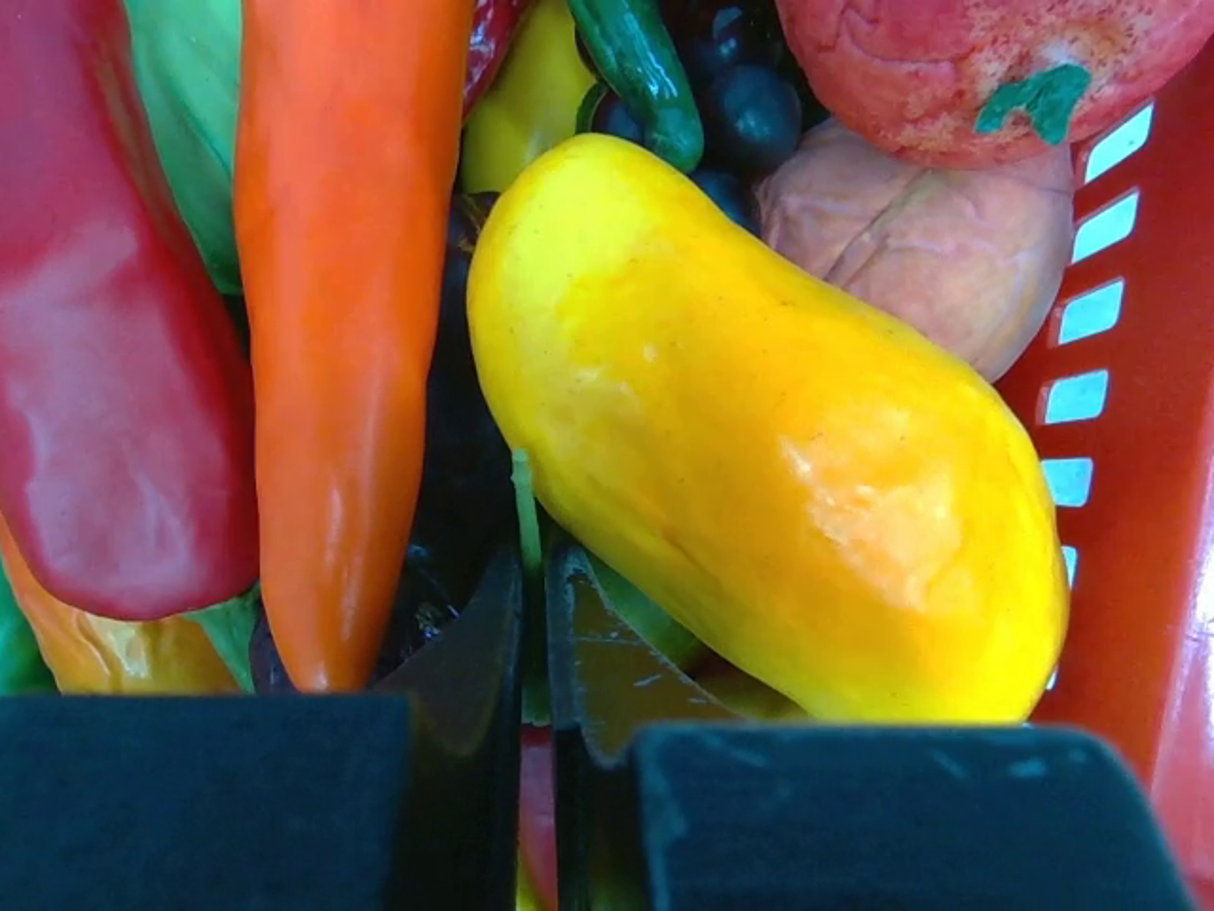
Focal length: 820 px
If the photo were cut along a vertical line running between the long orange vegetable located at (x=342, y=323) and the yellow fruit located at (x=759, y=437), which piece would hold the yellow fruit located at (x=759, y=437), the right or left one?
Right
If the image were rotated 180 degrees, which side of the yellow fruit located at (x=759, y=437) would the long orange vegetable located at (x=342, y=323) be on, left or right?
Right
